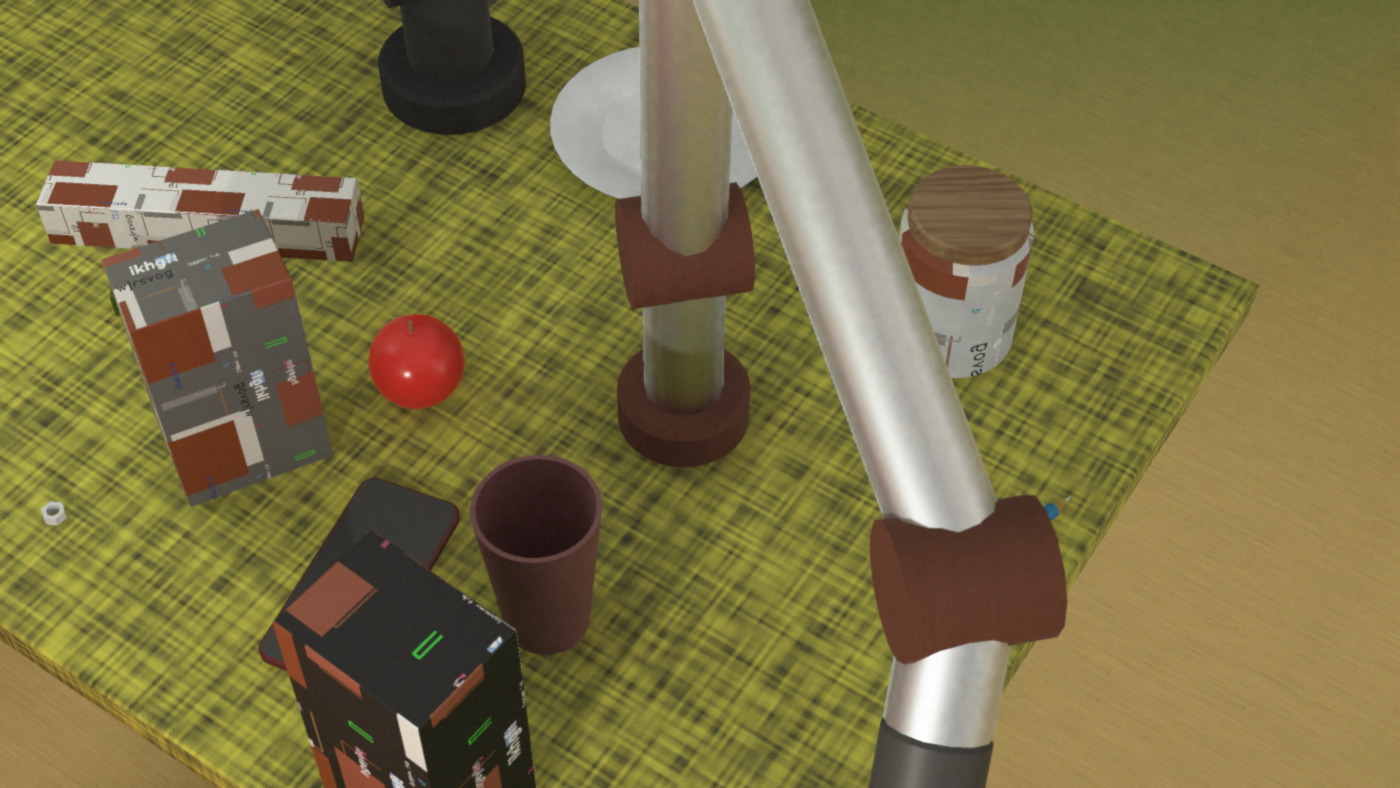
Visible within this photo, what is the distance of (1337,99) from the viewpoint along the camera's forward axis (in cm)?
234.5

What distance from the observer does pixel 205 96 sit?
4.693ft

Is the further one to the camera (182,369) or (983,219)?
(983,219)

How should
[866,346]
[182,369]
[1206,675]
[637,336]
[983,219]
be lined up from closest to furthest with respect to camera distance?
[866,346], [182,369], [983,219], [637,336], [1206,675]

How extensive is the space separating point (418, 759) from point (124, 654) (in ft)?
0.944

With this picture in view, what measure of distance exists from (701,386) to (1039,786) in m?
0.750

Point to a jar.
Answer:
[969,261]

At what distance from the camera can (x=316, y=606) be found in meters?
0.939

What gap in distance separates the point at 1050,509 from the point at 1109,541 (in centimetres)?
77.2

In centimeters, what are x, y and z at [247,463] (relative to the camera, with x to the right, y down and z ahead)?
(-28.2, 4.3, 118.7)

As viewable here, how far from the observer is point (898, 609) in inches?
32.75

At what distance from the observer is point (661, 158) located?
1025mm

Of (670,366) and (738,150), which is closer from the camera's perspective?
(670,366)

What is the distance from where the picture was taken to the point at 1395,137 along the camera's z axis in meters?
2.303

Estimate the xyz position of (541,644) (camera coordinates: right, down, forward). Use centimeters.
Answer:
(-9.3, 14.7, 111.7)

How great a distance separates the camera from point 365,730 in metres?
0.950

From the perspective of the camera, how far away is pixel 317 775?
107.8 centimetres

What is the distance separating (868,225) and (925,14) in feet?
5.459
